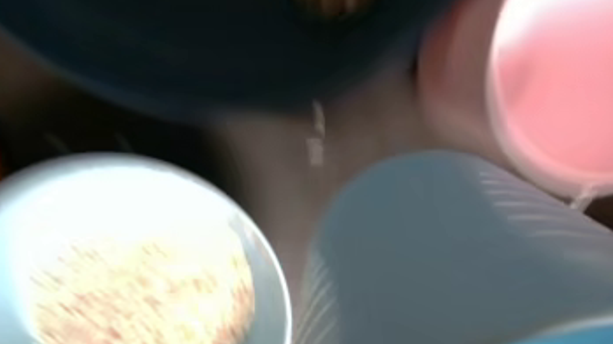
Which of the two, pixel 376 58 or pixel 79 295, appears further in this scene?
pixel 79 295

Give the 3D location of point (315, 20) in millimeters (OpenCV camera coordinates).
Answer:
(3, -59, 228)

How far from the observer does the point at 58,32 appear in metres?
0.196

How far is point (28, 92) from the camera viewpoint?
220mm

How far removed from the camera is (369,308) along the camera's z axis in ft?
0.258

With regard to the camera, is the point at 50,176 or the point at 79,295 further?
the point at 79,295

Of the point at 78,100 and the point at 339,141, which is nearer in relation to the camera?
the point at 78,100

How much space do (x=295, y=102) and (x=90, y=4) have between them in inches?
3.48

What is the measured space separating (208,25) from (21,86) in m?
0.076

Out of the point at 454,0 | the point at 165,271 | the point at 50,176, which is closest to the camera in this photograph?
the point at 50,176

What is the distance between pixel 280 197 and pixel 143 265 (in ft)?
0.209

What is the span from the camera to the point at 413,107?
0.250m

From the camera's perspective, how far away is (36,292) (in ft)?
0.731

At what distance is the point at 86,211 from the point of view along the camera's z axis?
0.221 m

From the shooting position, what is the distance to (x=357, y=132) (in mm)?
247

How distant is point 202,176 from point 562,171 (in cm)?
13.6

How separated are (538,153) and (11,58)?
19.1 cm

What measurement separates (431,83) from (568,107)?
0.078 m

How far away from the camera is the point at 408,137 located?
25.2cm

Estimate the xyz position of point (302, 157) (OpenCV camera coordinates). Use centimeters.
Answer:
(-0.2, -0.6, 24.4)

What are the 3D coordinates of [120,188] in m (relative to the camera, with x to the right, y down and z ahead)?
(-0.073, 0.007, 0.222)

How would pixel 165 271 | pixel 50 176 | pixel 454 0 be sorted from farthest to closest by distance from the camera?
pixel 165 271 → pixel 454 0 → pixel 50 176

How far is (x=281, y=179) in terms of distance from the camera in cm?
24.4
